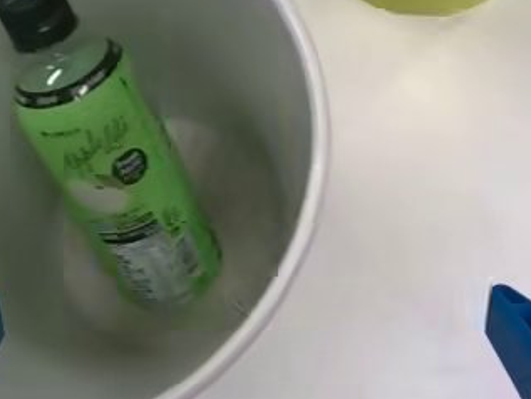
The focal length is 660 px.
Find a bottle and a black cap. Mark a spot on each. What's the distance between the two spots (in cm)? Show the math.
Bottle: pixel (113, 166), depth ≈ 31.7 cm
Black cap: pixel (34, 12), depth ≈ 28.9 cm
Offset in the image plane ≈ 7.6 cm
Depth offset = 31.7 − 28.9 = 2.8 cm
Total distance = √(offset in the image plane² + depth offset²) = √(7.6² + 2.8²) = 8.1 cm
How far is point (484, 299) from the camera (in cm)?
41.6
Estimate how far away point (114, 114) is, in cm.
30.7
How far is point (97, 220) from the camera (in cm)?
33.9
